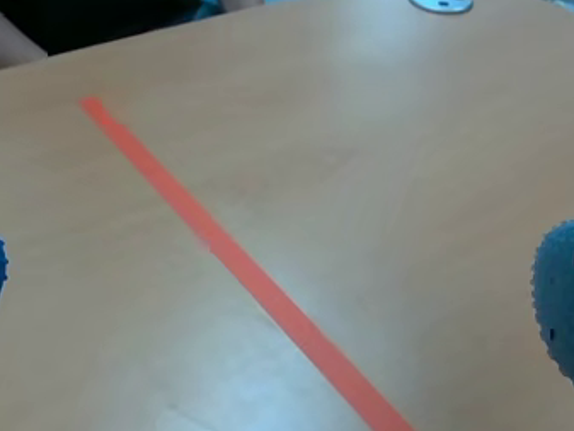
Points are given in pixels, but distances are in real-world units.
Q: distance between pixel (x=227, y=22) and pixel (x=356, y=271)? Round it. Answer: 40 cm
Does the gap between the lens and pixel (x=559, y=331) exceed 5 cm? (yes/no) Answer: yes
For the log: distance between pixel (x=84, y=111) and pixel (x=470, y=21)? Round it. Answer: 47 cm
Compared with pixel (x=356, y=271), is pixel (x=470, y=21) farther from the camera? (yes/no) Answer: yes
